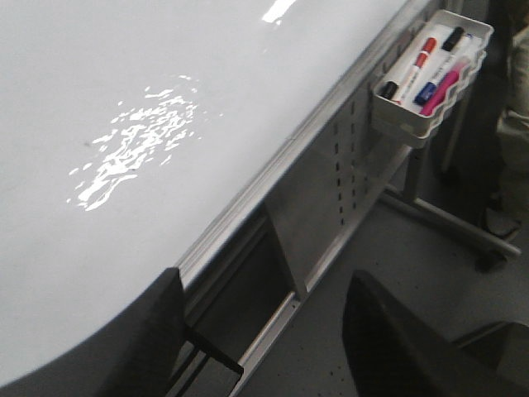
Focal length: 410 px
In the left-right direction, how far is the whiteboard at 125,83 from the fingers (inches)? Tell me briefly. From here, 3.7 in to the left.
From the camera, how far is the whiteboard at 125,83 (inches)? Tell me briefly. About 11.2 in from the camera.
In the hand cam, gripper up or down to aim squarely at the whiteboard at 125,83? Tell me briefly. Looks like up.
